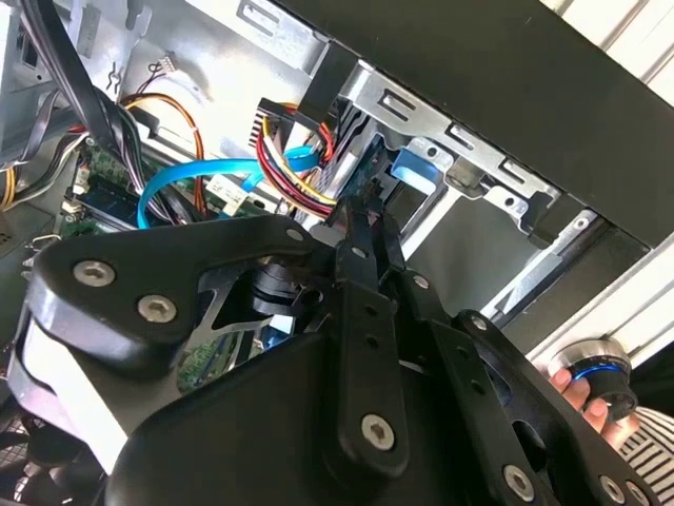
**Question:** depth from camera for the surface at (x=396, y=442)
**Answer:** Close to 6.3 centimeters.

**Question:** The surface at (x=339, y=236) and the surface at (x=33, y=218): which is further from the camera?
**Answer:** The surface at (x=33, y=218) is further.

**Question:** What's the depth to the surface at (x=64, y=302)?
**Answer:** Estimated at 6.4 centimeters.

**Question:** How far into the scene is the surface at (x=476, y=487), counting from the camera?
**Answer:** It's roughly 6.4 centimeters from the lens.

**Question:** In the actual world, the surface at (x=167, y=305) is how far from the surface at (x=396, y=442)?
**Answer:** I get 4.4 centimeters.

**Question:** 30 centimeters — is the surface at (x=444, y=168) closer than that to the camera? Write 1 for yes and 0 for no.
**Answer:** 1

**Question:** So how far away from us is the surface at (x=167, y=305) in this picture?
**Answer:** The surface at (x=167, y=305) sits about 7.2 centimeters away.

